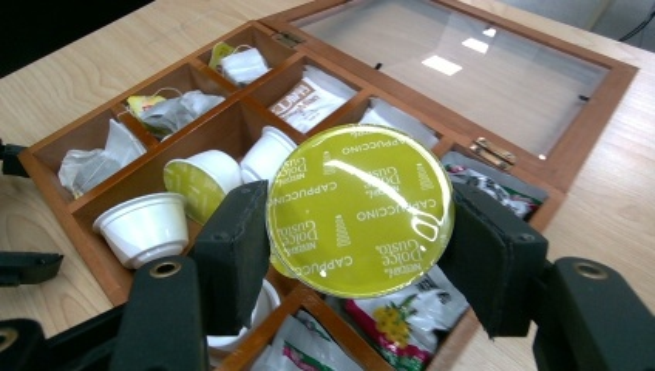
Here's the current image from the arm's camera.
Operator: Depth estimate for the yellow-green Cappuccino lid at (360, 207), please. (in centimetres) Answer in JSON.
Robot: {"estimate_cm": 8.5}
Operator: What's the yellow-green Cappuccino lid at (360, 207)'s width in centimetres? Answer in JSON.
Robot: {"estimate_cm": 4.7}
